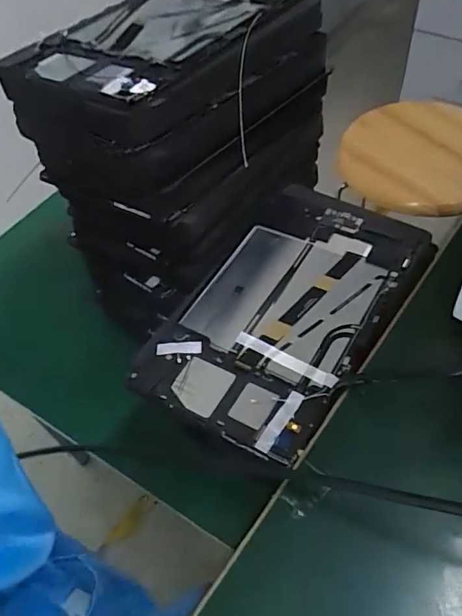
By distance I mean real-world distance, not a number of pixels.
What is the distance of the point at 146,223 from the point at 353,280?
0.178 m

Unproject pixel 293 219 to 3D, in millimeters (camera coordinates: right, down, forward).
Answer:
(59, -81, 458)

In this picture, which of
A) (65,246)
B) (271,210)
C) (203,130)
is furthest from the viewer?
(65,246)

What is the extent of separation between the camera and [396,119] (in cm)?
85.3

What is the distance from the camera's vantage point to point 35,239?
2.298 feet

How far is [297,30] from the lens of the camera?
434 millimetres

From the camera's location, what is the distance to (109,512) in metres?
0.960

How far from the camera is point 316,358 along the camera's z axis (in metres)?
0.363

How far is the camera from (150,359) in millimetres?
385

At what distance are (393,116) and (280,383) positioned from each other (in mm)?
693

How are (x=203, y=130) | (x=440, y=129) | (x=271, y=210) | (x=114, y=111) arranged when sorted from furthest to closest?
(x=440, y=129)
(x=271, y=210)
(x=203, y=130)
(x=114, y=111)

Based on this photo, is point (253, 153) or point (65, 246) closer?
point (253, 153)

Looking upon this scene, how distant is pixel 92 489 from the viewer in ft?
3.241

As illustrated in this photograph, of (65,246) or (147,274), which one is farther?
(65,246)

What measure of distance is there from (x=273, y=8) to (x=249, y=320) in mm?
268

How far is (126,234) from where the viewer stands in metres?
0.437

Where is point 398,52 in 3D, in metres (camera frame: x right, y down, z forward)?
(0.570, -0.859, 1.683)

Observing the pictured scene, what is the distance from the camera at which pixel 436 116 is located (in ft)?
2.711

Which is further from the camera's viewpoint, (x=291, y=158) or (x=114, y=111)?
(x=291, y=158)

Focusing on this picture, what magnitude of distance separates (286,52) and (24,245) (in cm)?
45.1

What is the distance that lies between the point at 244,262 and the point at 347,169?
1.482 ft

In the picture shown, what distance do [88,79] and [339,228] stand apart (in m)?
0.231

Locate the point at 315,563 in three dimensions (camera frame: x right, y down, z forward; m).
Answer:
(0.106, 0.319, 0.563)
